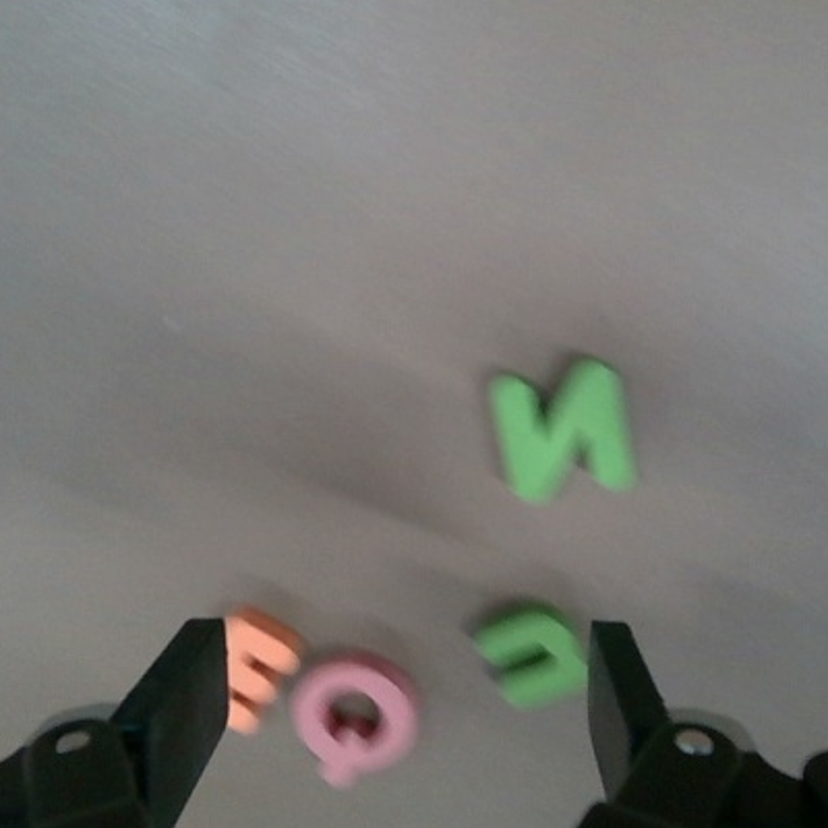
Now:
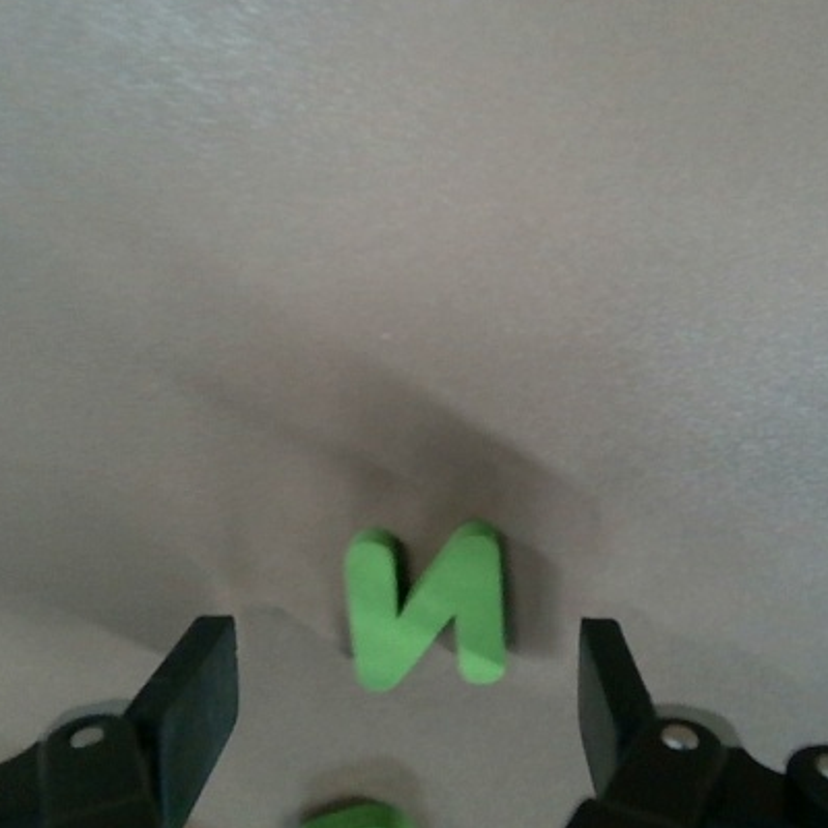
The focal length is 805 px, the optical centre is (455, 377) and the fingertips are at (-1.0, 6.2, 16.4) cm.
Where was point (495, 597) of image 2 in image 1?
[622, 424]
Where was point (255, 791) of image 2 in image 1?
[437, 595]
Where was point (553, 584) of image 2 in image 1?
[669, 410]
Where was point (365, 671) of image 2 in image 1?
[520, 483]
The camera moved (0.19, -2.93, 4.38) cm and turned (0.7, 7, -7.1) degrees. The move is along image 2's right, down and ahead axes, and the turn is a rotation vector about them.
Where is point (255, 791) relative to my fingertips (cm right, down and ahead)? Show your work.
In image 1: (437, 595)
Lens distortion: small
Without the rotation = (437, 595) rotated by (-0.7, -7, 7.1) degrees = (310, 598)
Disparity in y = 598 - 791 = -193 px
Pixels from centre = 598 - 377 = 221 px
Depth = (focal length · move down - pixels from centre · move ahead) / disparity = (805 · (-2.93) - 221 · 4.38) / (-193) = (-2358.65 - 967.98) / (-193) = -3326.63 / (-193) = 17.2 cm
Right of the camera = (x - centre x) · depth / focal length = (255 - 455) · 17.2 / 805 = -4.3 cm
Down from the camera = (y - centre y) · depth / focal length = (791 - 377) · 17.2 / 805 = 8.8 cm
Offset = (right, down, depth) - fingertips = (-4.3, 8.8, 17.2) - (-1.0, 6.2, 16.4) = (-3.3, 2.6, 0.8) cm
Would the fingertips close on that exact spot? no
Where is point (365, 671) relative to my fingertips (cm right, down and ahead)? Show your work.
In image 1: (520, 483)
Lens distortion: small
Without the rotation = (520, 483) rotated by (-0.7, -7, 7.1) degrees = (408, 494)
Disparity in y = 494 - 671 = -177 px
Pixels from centre = 494 - 377 = 117 px
Depth = (focal length · move down - pixels from centre · move ahead) / disparity = (805 · (-2.93) - 117 · 4.38) / (-177) = (-2358.65 - 512.46) / (-177) = -2871.11 / (-177) = 16.2 cm
Right of the camera = (x - centre x) · depth / focal length = (365 - 455) · 16.2 / 805 = -1.8 cm
Down from the camera = (y - centre y) · depth / focal length = (671 - 377) · 16.2 / 805 = 5.9 cm
Offset = (right, down, depth) - fingertips = (-1.8, 5.9, 16.2) - (-1.0, 6.2, 16.4) = (-0.8, -0.3, -0.2) cm
Would the fingertips close on that exact spot? yes
